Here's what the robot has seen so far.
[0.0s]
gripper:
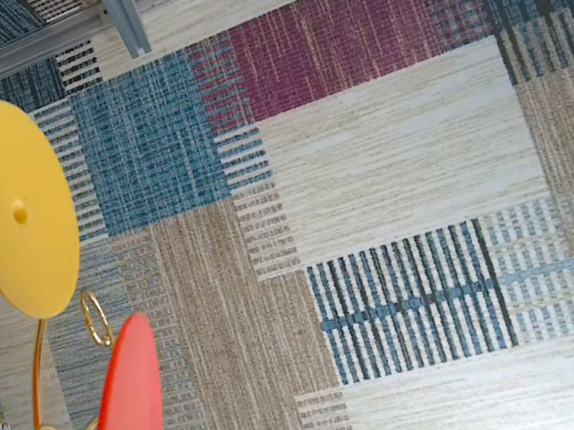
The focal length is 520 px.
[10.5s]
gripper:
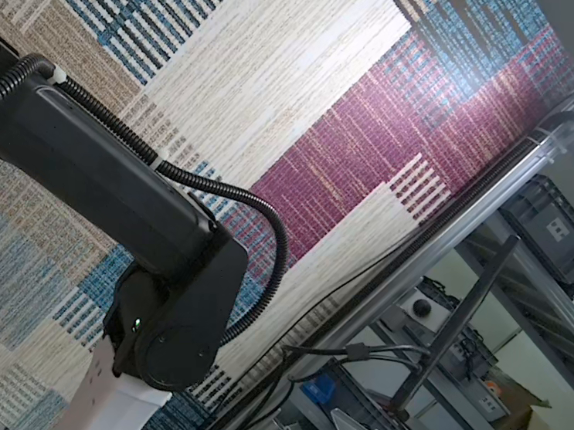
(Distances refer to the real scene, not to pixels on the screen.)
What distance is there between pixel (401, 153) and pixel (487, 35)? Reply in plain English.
About 17.2 cm, straight-line.
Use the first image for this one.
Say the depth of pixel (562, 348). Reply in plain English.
81.7 cm or so.
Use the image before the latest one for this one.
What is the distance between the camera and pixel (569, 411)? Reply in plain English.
Looks like 82.2 cm.
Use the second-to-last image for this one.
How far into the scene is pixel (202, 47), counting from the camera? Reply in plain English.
Looks like 76.6 cm.
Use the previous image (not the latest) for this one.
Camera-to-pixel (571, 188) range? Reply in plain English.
81.1 cm or so.
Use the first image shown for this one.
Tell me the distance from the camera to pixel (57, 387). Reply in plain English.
75.0 cm or so.
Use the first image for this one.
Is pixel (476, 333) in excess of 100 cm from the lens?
no
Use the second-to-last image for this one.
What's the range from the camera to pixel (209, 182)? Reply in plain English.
Approximately 76.7 cm.
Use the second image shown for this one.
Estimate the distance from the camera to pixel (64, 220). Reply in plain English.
About 68.2 cm from the camera.
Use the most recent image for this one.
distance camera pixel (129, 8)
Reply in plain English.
Approximately 64.8 cm.
